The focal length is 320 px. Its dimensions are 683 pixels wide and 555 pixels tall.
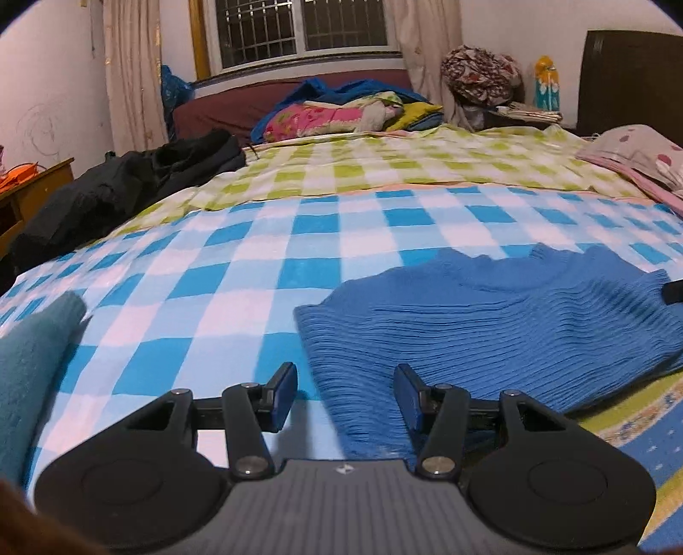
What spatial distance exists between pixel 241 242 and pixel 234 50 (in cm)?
233.6

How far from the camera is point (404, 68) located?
1.665m

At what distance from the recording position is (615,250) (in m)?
0.284

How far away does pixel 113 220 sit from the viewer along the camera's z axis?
51.4 centimetres

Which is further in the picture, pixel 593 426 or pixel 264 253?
pixel 264 253

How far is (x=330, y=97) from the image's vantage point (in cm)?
153.7

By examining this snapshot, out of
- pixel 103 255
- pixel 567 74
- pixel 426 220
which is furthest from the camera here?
pixel 567 74

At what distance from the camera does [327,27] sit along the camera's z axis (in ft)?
5.413

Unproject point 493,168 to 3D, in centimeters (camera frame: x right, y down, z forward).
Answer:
(30.0, -25.6, 55.3)

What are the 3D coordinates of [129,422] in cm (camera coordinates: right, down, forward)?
(-5.8, 3.4, 6.7)

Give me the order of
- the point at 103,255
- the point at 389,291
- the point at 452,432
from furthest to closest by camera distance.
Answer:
the point at 103,255
the point at 389,291
the point at 452,432

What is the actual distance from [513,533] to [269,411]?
0.083 meters

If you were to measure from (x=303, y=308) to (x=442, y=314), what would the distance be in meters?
0.086

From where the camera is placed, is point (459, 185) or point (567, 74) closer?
point (459, 185)

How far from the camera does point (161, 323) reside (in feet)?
0.770

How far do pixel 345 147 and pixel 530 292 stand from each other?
0.771 meters

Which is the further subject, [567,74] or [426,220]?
[567,74]

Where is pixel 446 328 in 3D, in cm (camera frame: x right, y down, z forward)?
(5.9, 1.9, 17.7)

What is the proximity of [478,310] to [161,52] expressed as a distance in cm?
257.2

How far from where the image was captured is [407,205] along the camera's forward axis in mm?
405

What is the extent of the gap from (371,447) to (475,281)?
0.516ft

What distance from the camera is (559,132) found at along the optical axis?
38.43 inches

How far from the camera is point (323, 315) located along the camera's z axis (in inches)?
7.55
